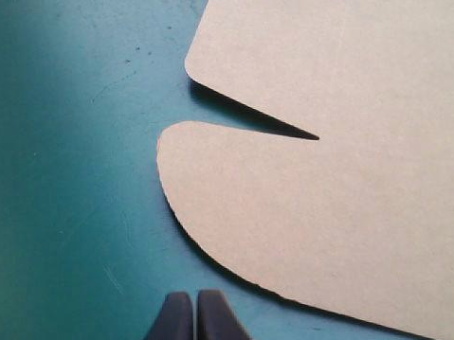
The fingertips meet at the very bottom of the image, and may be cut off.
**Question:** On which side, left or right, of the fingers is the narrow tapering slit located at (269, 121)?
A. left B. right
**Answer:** B

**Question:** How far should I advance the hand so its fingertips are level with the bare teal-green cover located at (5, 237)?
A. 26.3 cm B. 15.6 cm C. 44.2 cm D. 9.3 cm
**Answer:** B

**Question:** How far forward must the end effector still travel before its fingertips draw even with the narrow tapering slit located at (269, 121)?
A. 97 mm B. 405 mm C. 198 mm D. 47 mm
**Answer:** C

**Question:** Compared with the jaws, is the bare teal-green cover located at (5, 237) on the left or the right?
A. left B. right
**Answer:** A

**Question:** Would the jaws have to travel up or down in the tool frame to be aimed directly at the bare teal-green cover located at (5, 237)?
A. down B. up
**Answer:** A

